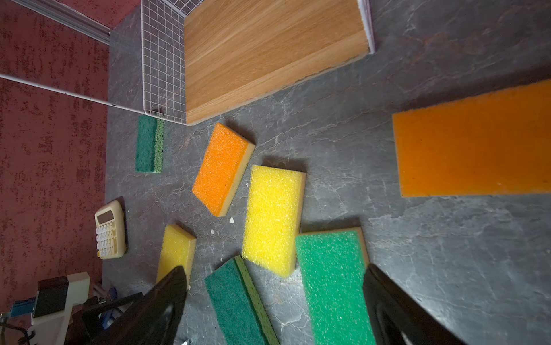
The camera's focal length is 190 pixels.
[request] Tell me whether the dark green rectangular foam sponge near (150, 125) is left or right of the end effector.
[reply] left
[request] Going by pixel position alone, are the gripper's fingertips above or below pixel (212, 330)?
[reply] above
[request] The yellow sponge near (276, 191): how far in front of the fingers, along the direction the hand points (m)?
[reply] ~0.131 meters
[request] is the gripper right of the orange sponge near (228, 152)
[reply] yes
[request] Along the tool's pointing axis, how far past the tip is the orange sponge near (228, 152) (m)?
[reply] ~0.194 meters
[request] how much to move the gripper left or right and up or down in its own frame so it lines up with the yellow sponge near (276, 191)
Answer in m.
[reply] 0.008 meters right, 0.039 meters down
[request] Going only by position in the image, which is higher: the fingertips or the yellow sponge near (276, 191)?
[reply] the yellow sponge near (276, 191)
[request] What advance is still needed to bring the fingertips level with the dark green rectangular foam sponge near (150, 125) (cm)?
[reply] ~33.2 centimeters
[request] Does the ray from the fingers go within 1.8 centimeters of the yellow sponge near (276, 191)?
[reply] no
